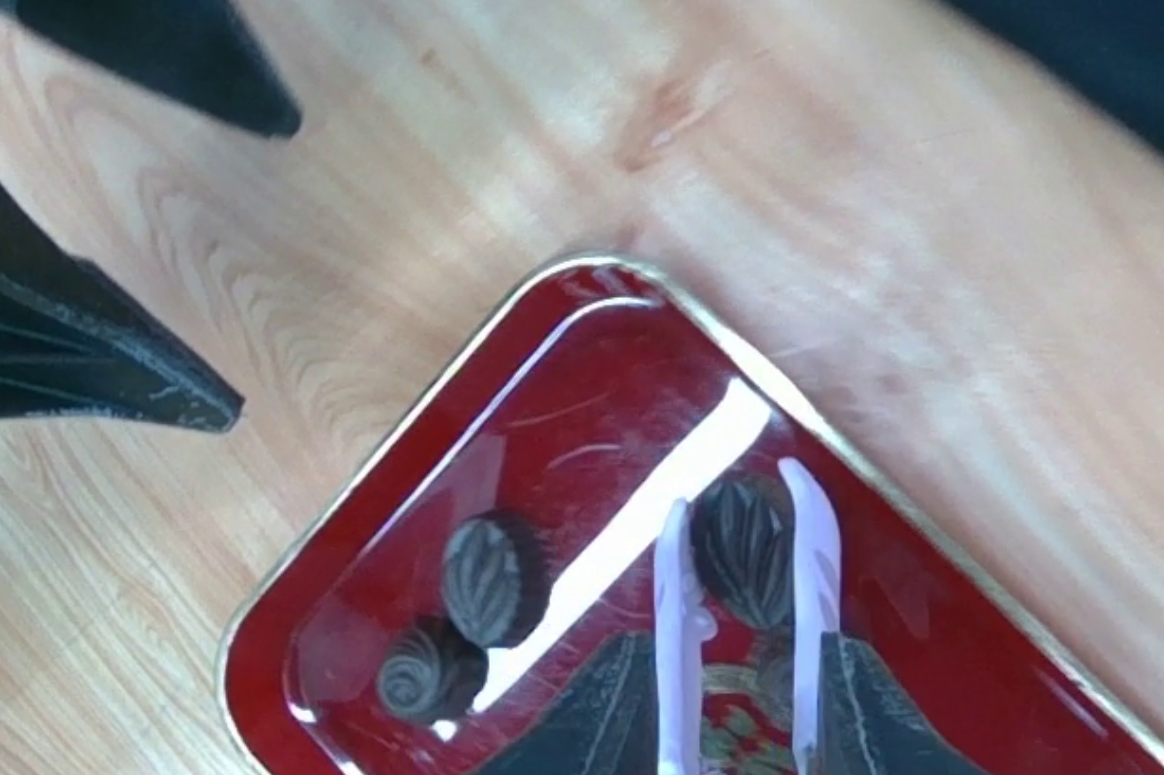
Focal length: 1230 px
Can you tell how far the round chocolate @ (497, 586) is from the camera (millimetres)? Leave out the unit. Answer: 308
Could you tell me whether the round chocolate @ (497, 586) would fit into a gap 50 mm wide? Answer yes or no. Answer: yes
